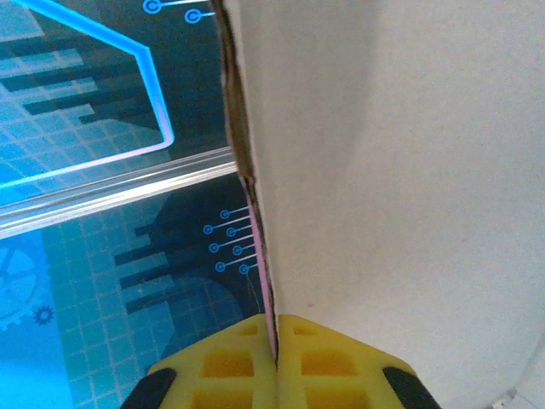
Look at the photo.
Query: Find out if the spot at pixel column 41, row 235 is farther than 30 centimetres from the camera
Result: yep
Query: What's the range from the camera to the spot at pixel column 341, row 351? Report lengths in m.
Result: about 0.071 metres
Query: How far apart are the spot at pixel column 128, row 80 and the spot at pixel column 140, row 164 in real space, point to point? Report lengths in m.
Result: about 0.210 metres
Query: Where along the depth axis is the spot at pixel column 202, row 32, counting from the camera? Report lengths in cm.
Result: about 37.5 centimetres
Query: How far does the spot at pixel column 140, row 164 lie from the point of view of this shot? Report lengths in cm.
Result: about 59.1 centimetres
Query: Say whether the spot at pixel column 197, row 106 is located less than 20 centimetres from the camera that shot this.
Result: nope
